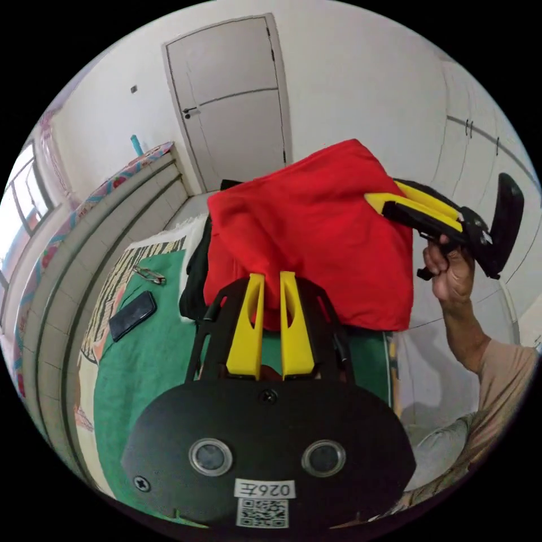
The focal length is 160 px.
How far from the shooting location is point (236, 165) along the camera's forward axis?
1460 millimetres

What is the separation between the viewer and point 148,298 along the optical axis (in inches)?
12.14

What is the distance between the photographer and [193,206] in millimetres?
1499

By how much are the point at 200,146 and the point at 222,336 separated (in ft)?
6.402

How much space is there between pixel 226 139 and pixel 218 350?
1877 mm

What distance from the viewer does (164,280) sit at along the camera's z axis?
34.0cm

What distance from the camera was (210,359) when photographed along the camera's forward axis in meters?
0.063

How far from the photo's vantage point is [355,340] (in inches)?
8.40

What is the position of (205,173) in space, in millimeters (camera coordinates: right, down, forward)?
(-761, -1157, 1481)

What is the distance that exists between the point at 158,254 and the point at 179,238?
8.0 cm

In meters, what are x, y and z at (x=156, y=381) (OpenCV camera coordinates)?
(-0.211, 0.191, 0.202)

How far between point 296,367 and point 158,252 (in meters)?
0.502

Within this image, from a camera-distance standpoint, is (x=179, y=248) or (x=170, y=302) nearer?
(x=170, y=302)

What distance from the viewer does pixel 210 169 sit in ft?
4.765

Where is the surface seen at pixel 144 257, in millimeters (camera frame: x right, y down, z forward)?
(-401, -57, 400)

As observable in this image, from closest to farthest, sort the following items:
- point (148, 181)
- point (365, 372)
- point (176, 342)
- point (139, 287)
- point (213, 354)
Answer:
point (213, 354)
point (365, 372)
point (176, 342)
point (139, 287)
point (148, 181)

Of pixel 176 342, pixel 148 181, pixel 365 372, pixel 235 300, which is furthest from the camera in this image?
pixel 148 181

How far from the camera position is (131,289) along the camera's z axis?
1.091ft

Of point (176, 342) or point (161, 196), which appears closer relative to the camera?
point (176, 342)

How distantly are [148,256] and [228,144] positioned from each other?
5.083 feet

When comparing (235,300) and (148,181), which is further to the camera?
(148,181)

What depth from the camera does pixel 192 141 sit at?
1.174 meters

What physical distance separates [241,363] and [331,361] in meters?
0.041
